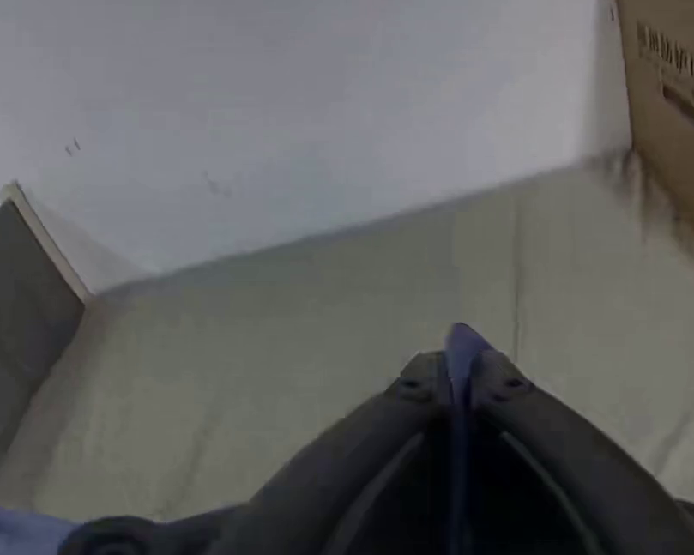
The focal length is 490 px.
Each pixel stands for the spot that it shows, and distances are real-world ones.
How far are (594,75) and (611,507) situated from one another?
0.99 m

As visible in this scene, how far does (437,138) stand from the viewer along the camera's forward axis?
95.8 cm

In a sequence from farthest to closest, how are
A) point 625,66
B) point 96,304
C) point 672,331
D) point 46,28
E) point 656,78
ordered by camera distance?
1. point 96,304
2. point 46,28
3. point 625,66
4. point 656,78
5. point 672,331

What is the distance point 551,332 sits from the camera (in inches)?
26.74

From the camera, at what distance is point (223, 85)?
3.051 ft

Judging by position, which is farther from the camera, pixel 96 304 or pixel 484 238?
pixel 96 304

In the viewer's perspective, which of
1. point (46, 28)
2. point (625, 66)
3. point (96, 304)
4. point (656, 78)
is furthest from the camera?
point (96, 304)

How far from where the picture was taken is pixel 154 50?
0.89 meters

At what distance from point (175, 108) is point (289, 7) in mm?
336

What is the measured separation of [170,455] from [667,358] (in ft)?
2.54

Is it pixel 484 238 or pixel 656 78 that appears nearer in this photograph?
pixel 656 78

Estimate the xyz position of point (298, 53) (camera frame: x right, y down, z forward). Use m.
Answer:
(-0.105, -0.421, 0.871)

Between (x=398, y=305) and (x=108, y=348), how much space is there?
71.1cm

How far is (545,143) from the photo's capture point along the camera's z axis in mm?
939

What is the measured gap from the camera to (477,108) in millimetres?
907

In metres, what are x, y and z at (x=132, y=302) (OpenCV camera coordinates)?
(-0.556, 0.085, 1.221)

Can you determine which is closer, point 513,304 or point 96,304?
point 513,304

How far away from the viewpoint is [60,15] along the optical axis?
0.85 metres

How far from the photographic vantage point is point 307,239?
114.0 cm

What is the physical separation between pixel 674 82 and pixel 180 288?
114.5 centimetres

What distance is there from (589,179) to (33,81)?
50.61 inches

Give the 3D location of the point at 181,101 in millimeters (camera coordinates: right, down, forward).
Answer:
(-363, -348, 961)

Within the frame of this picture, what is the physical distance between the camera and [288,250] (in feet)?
3.71
